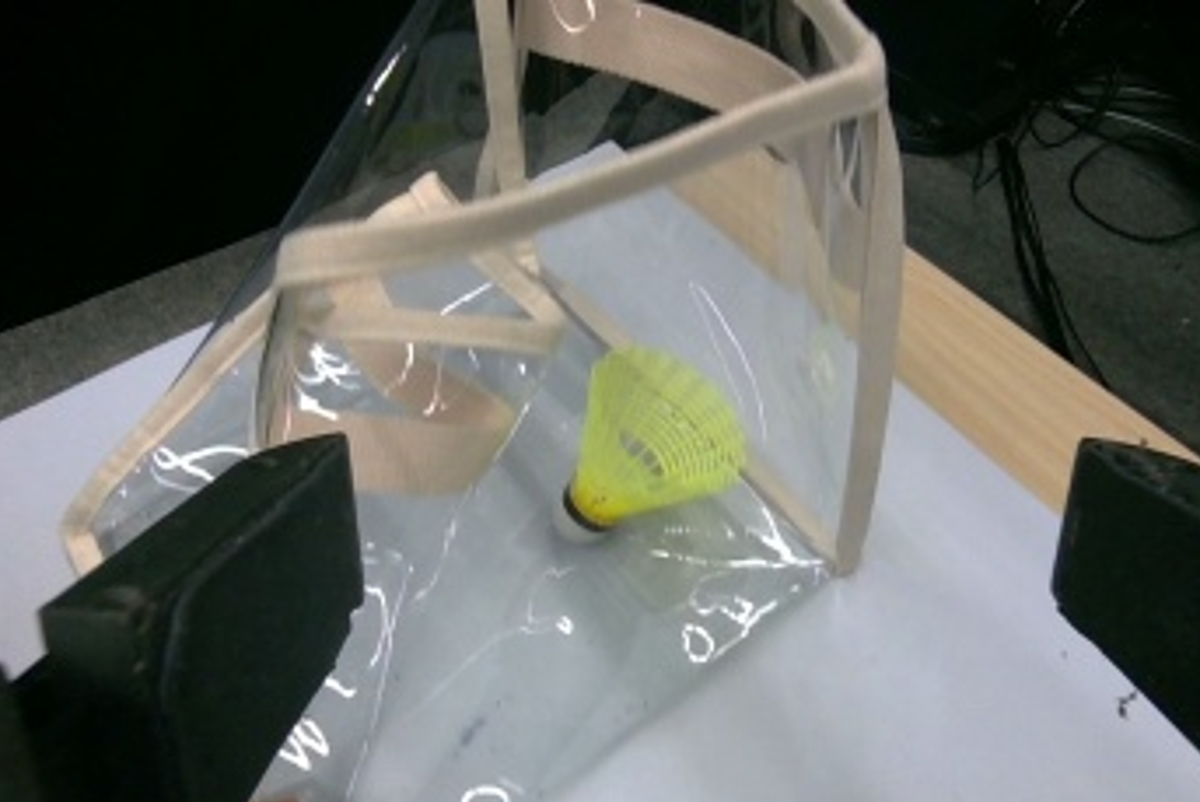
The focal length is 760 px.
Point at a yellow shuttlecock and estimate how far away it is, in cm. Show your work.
Position in the image: (662, 457)
Opposite edges: (583, 436), (736, 474)
Apparent size = √((736 - 583)² + (474 - 436)²) = 158 px
Physical size ≈ 6.0 cm
Depth = focal length · physical size / apparent size = 760 · 6.0 / 158 = 28.9 cm
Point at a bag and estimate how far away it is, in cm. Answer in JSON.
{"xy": [600, 443], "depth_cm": 29.2}
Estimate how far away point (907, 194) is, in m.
1.446
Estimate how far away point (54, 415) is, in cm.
35.5
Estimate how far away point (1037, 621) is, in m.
0.300
